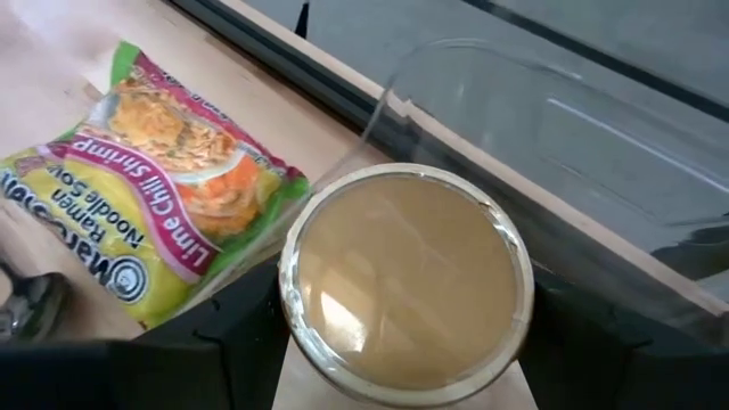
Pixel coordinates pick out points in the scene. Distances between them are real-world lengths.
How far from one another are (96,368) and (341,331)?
0.051m

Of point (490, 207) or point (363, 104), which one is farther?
point (363, 104)

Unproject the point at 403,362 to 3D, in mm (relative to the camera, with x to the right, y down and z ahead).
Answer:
(8, 33, 78)

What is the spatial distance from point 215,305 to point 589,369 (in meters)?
0.070

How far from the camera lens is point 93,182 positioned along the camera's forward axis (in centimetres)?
18.4

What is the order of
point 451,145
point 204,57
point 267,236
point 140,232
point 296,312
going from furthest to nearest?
point 204,57 → point 451,145 → point 267,236 → point 140,232 → point 296,312

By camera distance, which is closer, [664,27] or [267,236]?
[267,236]

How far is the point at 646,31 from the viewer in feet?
4.957

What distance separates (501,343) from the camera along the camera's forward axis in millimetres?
79

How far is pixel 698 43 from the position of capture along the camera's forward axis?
146.9 centimetres

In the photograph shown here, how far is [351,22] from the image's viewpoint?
5.278ft

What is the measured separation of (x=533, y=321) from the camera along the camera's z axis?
0.084 metres

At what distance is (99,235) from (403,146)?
172mm

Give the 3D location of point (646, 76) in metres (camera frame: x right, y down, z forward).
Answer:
(1.066, -0.492, 1.387)

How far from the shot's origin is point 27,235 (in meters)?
0.223

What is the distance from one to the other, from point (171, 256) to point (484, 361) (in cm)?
15.5

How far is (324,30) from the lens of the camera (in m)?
1.587
